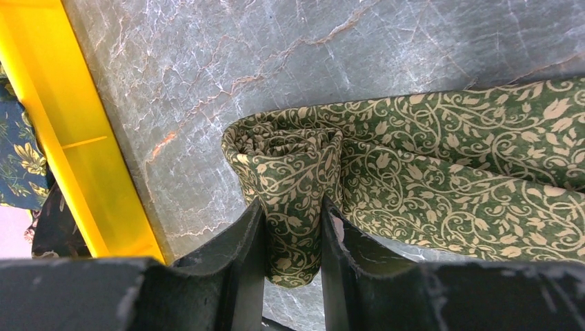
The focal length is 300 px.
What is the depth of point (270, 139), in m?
0.139
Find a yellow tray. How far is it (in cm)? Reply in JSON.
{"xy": [41, 58], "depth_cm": 25.8}
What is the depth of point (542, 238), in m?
0.103
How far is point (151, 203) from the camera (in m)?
0.313
